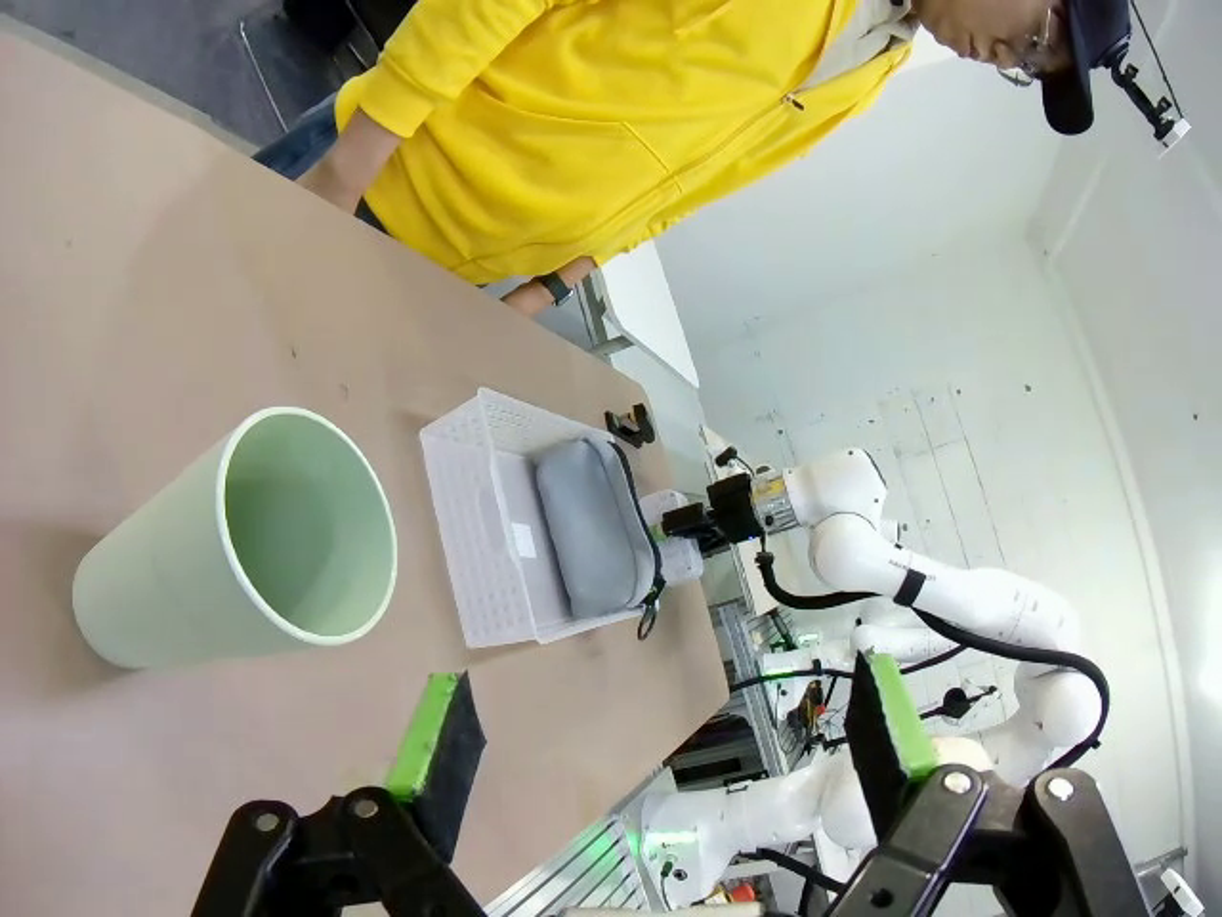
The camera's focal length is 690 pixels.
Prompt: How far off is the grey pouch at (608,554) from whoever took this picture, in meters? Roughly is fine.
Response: approx. 0.68 m

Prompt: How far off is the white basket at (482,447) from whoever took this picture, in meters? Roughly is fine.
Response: approx. 0.55 m

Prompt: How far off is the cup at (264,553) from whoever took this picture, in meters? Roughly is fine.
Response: approx. 0.29 m

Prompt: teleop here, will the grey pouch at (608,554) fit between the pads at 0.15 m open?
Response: yes

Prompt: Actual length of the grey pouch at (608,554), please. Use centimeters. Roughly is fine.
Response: approx. 18 cm

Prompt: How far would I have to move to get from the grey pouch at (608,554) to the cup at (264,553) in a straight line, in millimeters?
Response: approx. 427 mm

